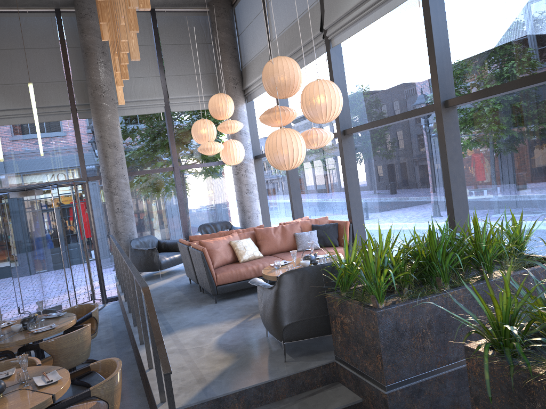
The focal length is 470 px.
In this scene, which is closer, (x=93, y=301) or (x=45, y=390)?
(x=45, y=390)

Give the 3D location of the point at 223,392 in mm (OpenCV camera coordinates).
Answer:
(-360, 1371, 3449)

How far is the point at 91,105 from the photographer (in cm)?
905

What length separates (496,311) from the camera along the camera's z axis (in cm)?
222

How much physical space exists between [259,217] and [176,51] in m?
3.96

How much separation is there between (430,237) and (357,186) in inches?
135

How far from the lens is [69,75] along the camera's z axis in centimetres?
929

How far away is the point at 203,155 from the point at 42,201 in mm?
3982

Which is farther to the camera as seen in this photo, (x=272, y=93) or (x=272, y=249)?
(x=272, y=249)

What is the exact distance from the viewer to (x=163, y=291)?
7.30m

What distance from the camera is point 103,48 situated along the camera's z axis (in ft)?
29.7

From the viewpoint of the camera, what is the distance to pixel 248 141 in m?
10.1

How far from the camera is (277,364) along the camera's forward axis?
3.82 metres

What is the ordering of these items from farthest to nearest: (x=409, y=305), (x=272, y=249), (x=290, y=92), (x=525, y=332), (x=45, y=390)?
(x=272, y=249), (x=290, y=92), (x=45, y=390), (x=409, y=305), (x=525, y=332)

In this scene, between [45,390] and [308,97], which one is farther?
[308,97]

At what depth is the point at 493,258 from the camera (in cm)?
366

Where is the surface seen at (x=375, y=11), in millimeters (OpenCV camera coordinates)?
(1216, -2295, 5629)

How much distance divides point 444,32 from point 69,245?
808 cm

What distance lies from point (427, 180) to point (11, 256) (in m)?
7.45

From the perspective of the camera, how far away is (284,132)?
17.0 ft

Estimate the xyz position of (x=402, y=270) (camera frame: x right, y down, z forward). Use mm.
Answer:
(928, 476, 3392)

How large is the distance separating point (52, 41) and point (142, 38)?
172 centimetres

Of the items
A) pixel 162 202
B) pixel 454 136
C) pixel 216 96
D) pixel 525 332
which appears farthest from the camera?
pixel 162 202
